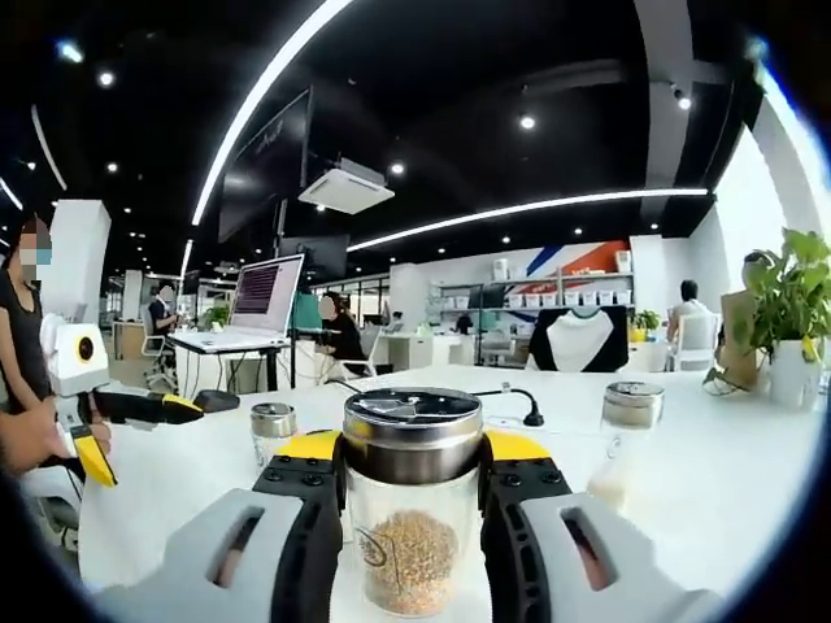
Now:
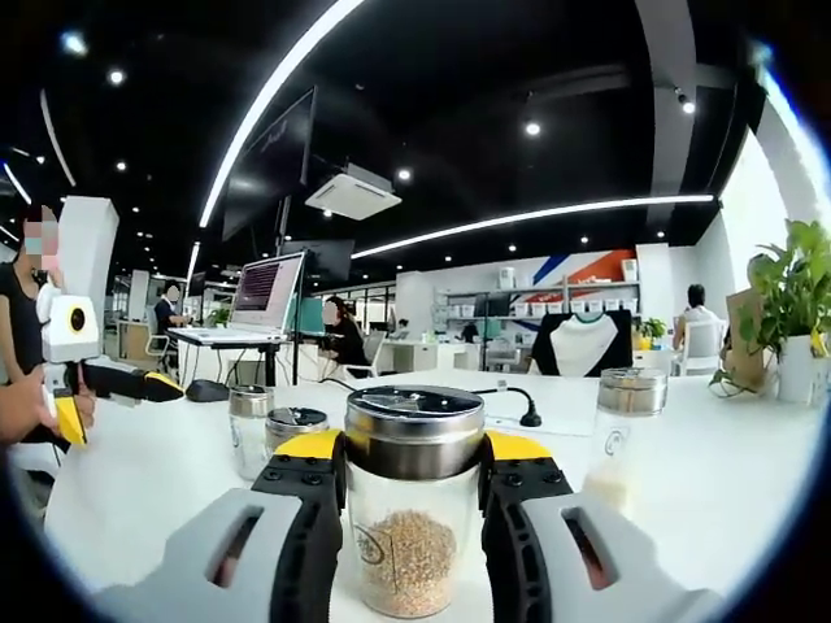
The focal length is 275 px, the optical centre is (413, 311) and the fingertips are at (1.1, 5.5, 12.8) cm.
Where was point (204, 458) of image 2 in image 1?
[211, 465]
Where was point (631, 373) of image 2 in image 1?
[632, 389]
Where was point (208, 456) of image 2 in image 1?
[215, 463]
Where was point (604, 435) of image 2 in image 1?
[606, 440]
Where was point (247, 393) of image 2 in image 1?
[268, 415]
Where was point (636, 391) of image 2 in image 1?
[636, 408]
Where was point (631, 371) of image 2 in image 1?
[632, 387]
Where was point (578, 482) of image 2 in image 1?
[580, 480]
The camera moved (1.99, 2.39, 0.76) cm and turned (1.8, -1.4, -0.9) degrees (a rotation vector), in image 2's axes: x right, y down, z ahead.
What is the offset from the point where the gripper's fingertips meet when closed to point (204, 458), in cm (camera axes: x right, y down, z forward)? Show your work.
Same point in image 1: (211, 465)
Lens distortion: too large to triangulate
Depth: about 19.5 cm
Right of the camera: about -22.0 cm
Down from the camera: about 15.6 cm
From the fingertips = (right, down, depth) - fingertips = (-22.0, 15.6, 19.5) - (1.1, 5.5, 12.8) = (-23.1, 10.1, 6.7) cm
Would the fingertips close on that exact spot? no
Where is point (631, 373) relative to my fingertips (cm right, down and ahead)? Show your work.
Same point in image 1: (632, 389)
Lens distortion: too large to triangulate
Depth: about 13.7 cm
Right of the camera: about 14.6 cm
Down from the camera: about 4.1 cm
From the fingertips = (right, down, depth) - fingertips = (14.6, 4.1, 13.7) - (1.1, 5.5, 12.8) = (13.5, -1.4, 0.9) cm
Would the fingertips close on that exact spot? no
